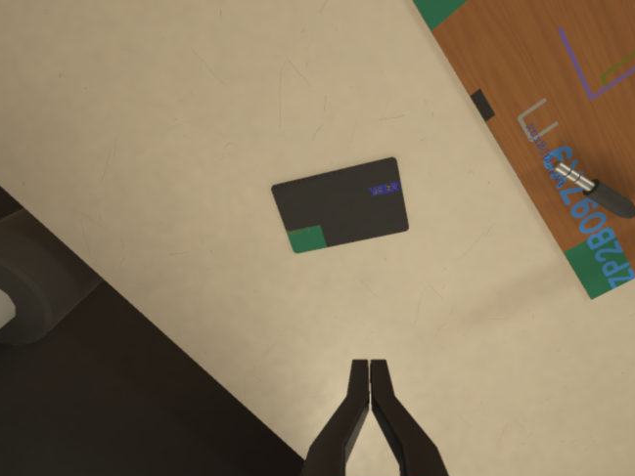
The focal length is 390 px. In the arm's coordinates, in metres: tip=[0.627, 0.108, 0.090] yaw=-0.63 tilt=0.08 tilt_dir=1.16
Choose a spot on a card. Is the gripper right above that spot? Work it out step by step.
Card: at (342, 205)
Where the gripper would land: (365, 222)
Offset right in the image ≈ -0.015 m
Offset up in the image ≈ 0.012 m
Image right, in the arm's axes = (cos(yaw), sin(yaw)) = (cos(-0.63), sin(-0.63)) = (0.808, -0.589)
Image up, in the arm's axes = (-sin(yaw), cos(yaw)) = (0.589, 0.808)
Move = offset right × image right + offset up × image up = -0.015 × (0.808, -0.589) + 0.012 × (0.589, 0.808) = (-0.005, 0.019) m
Goal = tip + move = (0.627, 0.108) + (-0.005, 0.019) = (0.622, 0.127) m
Length of the move = √((-0.005)² + 0.019²) = 0.01965 m
Lined up (within 0.02 m)? 0.01965 < 0.02, so yes
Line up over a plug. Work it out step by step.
Plug: at (599, 192)
Where the gripper would land: (365, 222)
Offset right in the image ≈ 0.146 m
Offset up in the image ≈ 0.026 m
Image right, in the arm's axes = (cos(yaw), sin(yaw)) = (cos(-0.63), sin(-0.63)) = (0.808, -0.589)
Image up, in the arm's axes = (-sin(yaw), cos(yaw)) = (0.589, 0.808)
Move = offset right × image right + offset up × image up = 0.146 × (0.808, -0.589) + 0.026 × (0.589, 0.808) = (0.133, -0.065) m
Goal = tip + move = (0.627, 0.108) + (0.133, -0.065) = (0.760, 0.043) m
Length of the move = √(0.133² + (-0.065)²) = 0.148 m
Lined up to begin with (within 0.02 m)? 0.148 ≥ 0.02, so no
